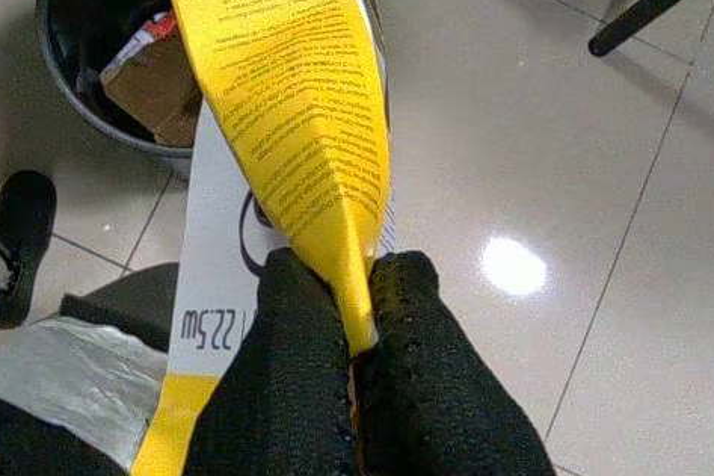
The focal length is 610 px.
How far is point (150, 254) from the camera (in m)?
0.710
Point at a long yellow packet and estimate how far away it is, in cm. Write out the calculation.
Position in the image: (266, 0)
Edges: (217, 121), (383, 81)
Apparent span = sqrt((383 - 217)^2 + (121 - 81)^2) = 171 px
True span ≈ 3.3 cm
Distance from the camera = focal length * true span / apparent span = 610 * 3.3 / 171 = 11.8 cm
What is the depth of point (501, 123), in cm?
76.6
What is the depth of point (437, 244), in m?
0.744
